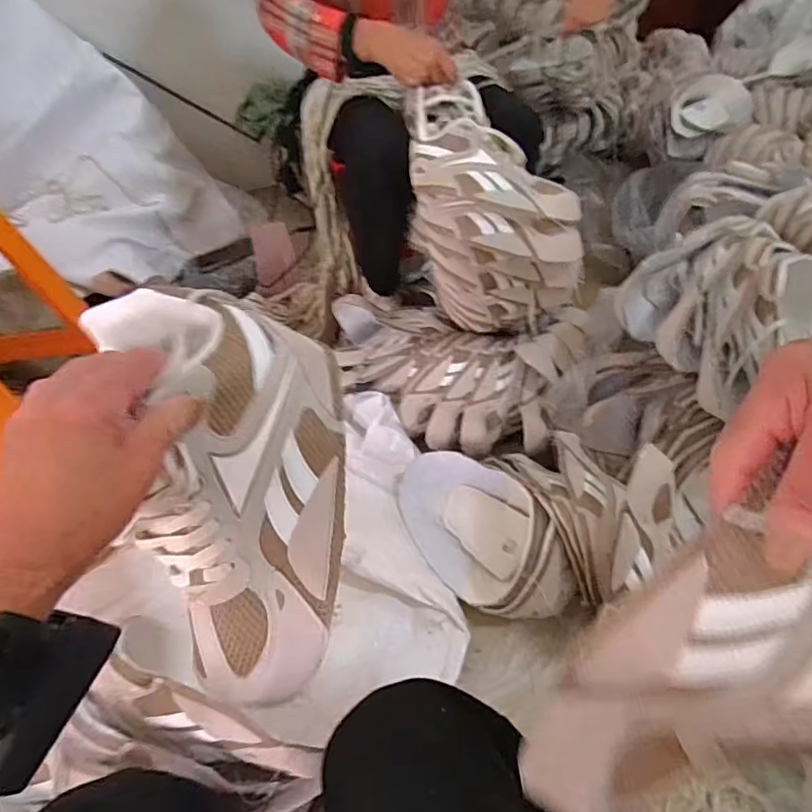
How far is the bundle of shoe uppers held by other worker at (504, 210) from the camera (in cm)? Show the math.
Edge pixels: (464, 78), (464, 331)
Actual span ≈ 37.2 cm
Span in pixels = 331 - 78 = 253 px
Focal length ≈ 550 px
Distance = focal length × actual span / span in pixels = 550 × 37.2 / 253 = 80.9 cm
